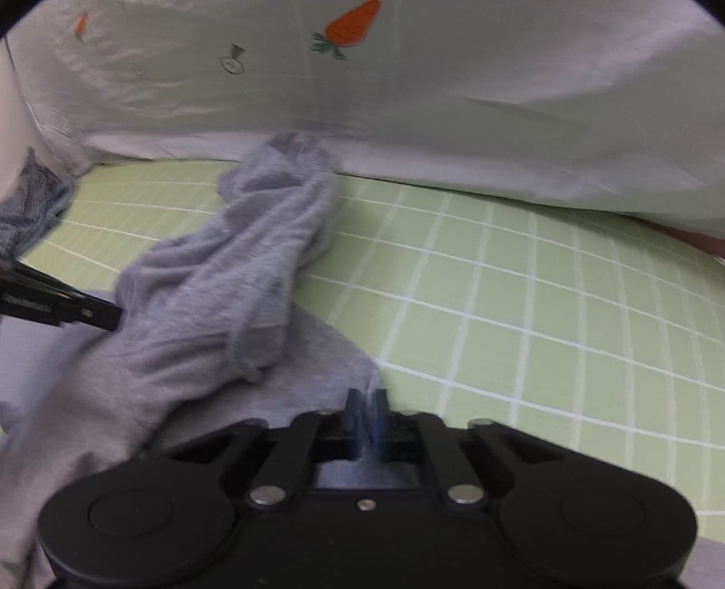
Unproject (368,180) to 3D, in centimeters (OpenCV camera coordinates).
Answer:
(-0.2, -12.5, 29.2)

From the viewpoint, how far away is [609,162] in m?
0.20

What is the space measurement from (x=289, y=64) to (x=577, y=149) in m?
0.25

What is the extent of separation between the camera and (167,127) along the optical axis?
0.31 meters

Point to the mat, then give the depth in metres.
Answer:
(520, 294), 0.213 metres

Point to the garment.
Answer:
(236, 281)

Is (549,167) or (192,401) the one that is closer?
(192,401)

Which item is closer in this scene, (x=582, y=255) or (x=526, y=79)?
(x=526, y=79)

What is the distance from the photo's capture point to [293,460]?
6.8cm

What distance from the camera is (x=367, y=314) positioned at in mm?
201

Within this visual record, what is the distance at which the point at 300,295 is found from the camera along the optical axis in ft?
0.68

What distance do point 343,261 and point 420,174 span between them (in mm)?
119

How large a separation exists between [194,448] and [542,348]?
190mm

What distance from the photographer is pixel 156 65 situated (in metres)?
0.23

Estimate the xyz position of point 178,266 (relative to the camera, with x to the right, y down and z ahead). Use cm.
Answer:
(-11.7, -3.0, 18.0)

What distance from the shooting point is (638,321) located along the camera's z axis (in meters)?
0.20

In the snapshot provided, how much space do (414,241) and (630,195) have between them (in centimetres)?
21.4

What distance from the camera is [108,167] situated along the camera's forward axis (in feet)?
1.17

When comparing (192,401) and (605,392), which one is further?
(605,392)
